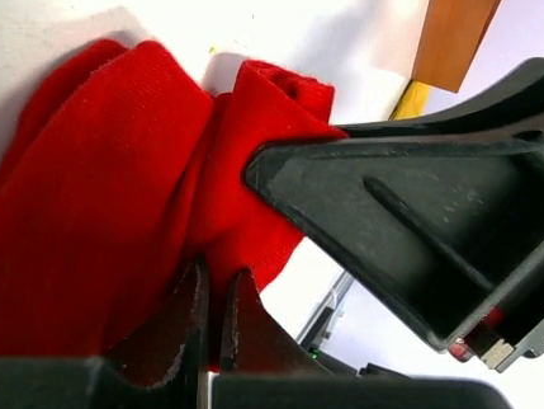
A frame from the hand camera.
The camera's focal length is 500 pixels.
Q1. distance from camera to point <391, 73>? In cm, please.
A1. 40.1

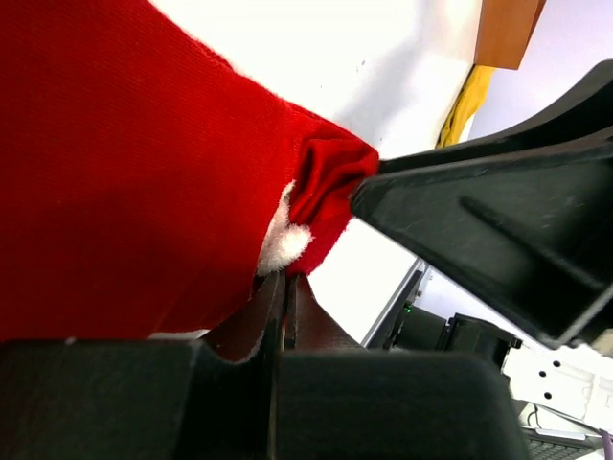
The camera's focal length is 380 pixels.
Q2. distance from camera to point <455, 201>? In cm, please.
A2. 11.9

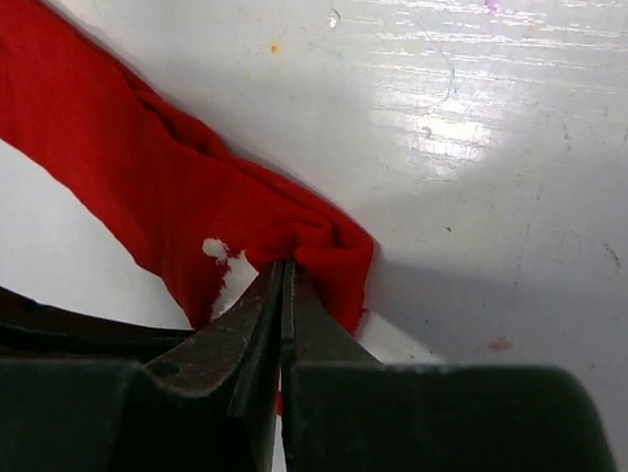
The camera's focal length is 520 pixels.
Q3. distance from camera to point <5, 163>? In cm, please.
A3. 30.8

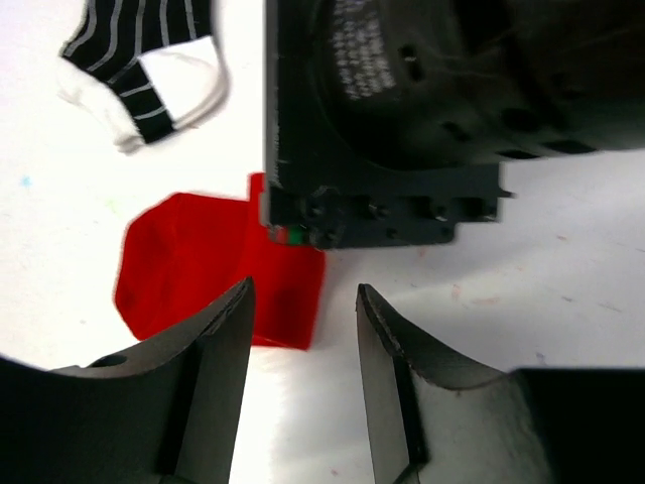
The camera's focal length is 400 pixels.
Q4. distance from camera to point <185, 458>? In cm, please.
A4. 7.6

